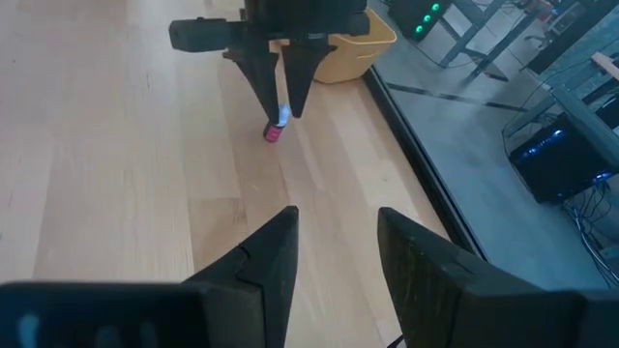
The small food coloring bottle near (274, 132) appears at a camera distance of 0.333 metres.
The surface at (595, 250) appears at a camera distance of 2.346 metres.
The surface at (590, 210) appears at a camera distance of 2.385 metres.
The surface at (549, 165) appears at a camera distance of 2.310 metres.
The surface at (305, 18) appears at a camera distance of 0.242 metres.
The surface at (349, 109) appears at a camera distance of 0.444 metres.
